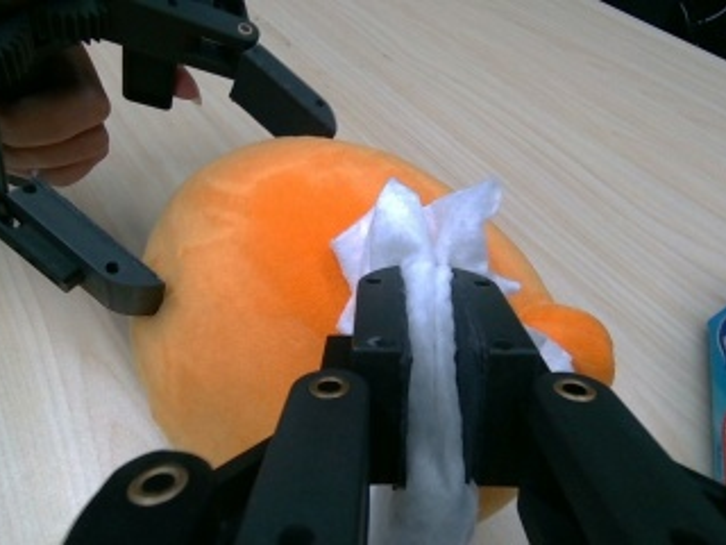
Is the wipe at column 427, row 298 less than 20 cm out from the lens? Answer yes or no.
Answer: Yes
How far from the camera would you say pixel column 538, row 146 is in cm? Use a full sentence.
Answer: The image puts pixel column 538, row 146 at a depth of 32.8 cm.
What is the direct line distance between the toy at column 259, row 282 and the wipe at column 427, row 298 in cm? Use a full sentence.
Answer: Measured point to point, the toy at column 259, row 282 and the wipe at column 427, row 298 are 4.3 cm apart.
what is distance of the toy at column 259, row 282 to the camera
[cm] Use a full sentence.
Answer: The camera sees the toy at column 259, row 282 at a depth of 11.6 cm.
